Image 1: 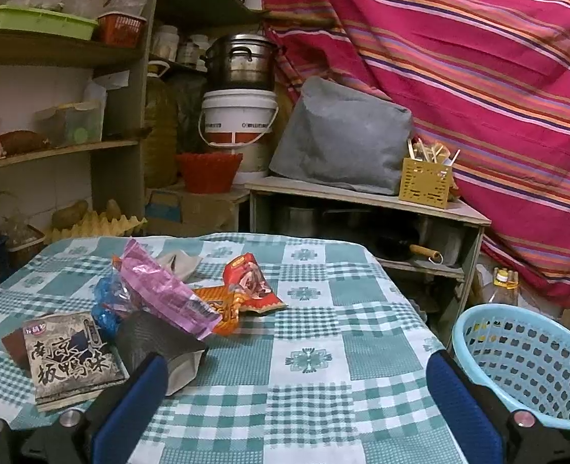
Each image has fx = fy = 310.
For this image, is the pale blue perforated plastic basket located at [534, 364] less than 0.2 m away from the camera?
No
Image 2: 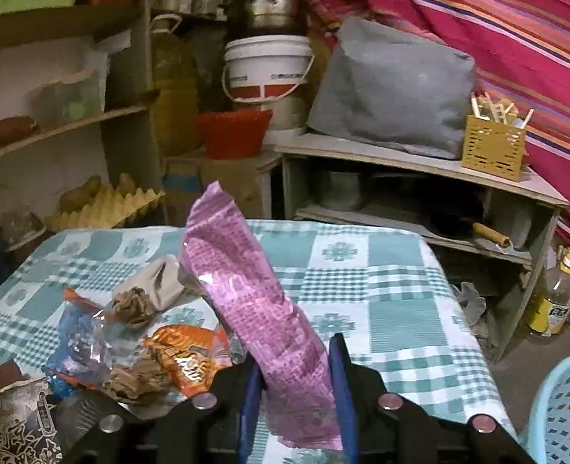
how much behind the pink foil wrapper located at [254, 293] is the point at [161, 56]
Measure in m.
0.700
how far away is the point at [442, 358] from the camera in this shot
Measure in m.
0.250
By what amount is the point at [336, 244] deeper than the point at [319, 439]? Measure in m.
0.331
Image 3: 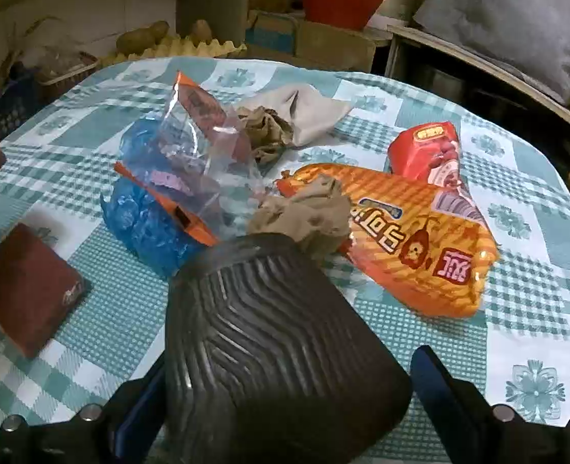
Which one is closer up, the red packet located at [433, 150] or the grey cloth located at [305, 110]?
red packet
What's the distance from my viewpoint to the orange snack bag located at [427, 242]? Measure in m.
0.148
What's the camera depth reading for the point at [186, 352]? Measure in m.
0.081
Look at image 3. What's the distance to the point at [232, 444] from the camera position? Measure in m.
0.067
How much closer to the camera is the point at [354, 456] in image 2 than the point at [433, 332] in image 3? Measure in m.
0.080
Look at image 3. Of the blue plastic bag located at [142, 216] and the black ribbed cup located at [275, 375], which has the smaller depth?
black ribbed cup
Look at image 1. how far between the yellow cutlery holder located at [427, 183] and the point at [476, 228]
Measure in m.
0.202
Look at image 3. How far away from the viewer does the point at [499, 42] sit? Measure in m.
0.526
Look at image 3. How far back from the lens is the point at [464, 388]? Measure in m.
0.075
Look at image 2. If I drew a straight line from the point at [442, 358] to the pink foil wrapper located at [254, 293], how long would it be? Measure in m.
0.234
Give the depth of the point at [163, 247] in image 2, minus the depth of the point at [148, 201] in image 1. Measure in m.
-0.515
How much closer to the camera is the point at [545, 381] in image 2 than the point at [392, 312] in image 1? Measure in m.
0.215
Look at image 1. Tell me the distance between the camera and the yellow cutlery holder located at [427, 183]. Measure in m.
0.855
